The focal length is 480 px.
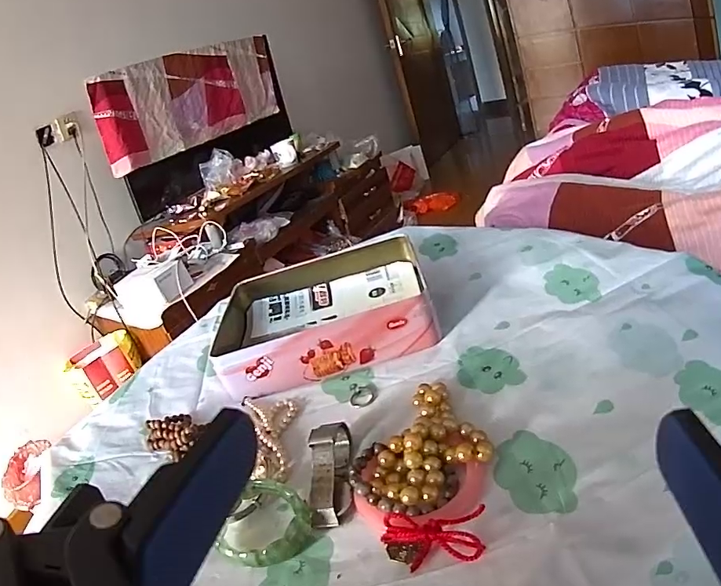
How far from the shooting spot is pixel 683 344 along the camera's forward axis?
0.27 metres

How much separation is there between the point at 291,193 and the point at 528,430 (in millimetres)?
1809

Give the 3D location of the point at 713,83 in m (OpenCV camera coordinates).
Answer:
(0.939, -0.581, 0.956)

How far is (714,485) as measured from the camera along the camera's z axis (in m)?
0.07

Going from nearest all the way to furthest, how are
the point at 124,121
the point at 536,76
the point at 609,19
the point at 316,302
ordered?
the point at 316,302 → the point at 124,121 → the point at 609,19 → the point at 536,76

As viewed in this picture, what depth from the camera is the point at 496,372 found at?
1.082 feet

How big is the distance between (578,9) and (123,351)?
2.99 m

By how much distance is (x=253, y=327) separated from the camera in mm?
511

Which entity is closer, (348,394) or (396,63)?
(348,394)

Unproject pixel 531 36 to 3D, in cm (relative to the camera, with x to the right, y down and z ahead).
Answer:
(104.2, -166.4, 263.6)

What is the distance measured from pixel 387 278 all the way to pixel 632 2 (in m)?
2.86

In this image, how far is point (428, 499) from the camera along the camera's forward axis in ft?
0.80

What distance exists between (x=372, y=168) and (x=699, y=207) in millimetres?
1793

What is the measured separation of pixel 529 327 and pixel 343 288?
0.22 metres

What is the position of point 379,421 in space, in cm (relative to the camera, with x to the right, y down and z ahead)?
(1.1, 9.0, 33.1)

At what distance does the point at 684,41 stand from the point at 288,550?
125.22 inches

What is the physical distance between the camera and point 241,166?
1639 millimetres

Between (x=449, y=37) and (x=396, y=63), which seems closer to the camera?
(x=396, y=63)

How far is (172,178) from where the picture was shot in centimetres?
163.9

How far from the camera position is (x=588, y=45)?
2.47 metres

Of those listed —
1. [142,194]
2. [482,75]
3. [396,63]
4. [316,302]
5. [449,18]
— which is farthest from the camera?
[482,75]

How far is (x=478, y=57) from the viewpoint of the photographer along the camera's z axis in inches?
154.81

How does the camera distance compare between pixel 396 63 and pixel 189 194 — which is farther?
pixel 396 63
